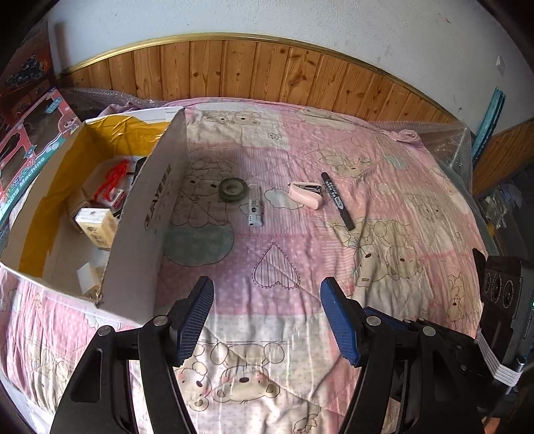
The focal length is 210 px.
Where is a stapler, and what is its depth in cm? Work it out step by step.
Pixel: (306, 194)
Edge pixels: (288, 194), (322, 196)
Size in pixels = sqrt((322 - 288)^2 + (196 - 194)^2) = 34 px
Actual size ≈ 5.8 cm
Distance from the camera = focal length * actual size / size in pixels = 210 * 5.8 / 34 = 35.8 cm
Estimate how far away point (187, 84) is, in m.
0.466
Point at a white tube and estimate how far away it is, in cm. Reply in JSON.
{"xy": [255, 206], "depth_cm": 32.1}
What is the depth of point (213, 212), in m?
0.310
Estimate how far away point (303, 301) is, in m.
0.252
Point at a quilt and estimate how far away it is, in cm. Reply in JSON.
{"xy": [384, 160], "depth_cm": 49.5}
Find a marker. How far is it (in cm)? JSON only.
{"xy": [337, 200], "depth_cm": 35.2}
